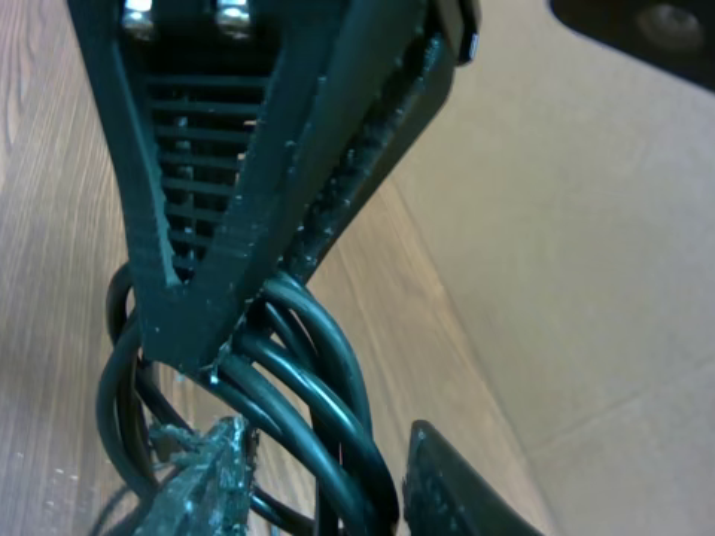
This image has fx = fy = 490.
Input: Which is farther from the spot the photo was taken from, point (119, 247) or point (538, 417)?
Options: point (538, 417) | point (119, 247)
Output: point (538, 417)
Input: Which is closer to the camera if you compare point (437, 332) and point (248, 143)?
Options: point (248, 143) | point (437, 332)
Output: point (248, 143)
Input: Estimate the camera's range to point (565, 353).
Options: 33.1 cm | 54.5 cm | 147.8 cm | 89.8 cm
Output: 54.5 cm
Input: How much is the distance from point (408, 176) to point (437, 332)?
Options: 30.3 cm | 65.4 cm | 141.5 cm | 305.9 cm
Output: 30.3 cm
Input: What is the distance between the camera and point (408, 176)?
Options: 44.3 cm | 276.7 cm | 81.5 cm | 150.2 cm
Output: 81.5 cm
Input: what is distance of point (225, 81) to the camera
Options: 4.5 cm | 8.4 cm | 2.4 cm
Output: 8.4 cm
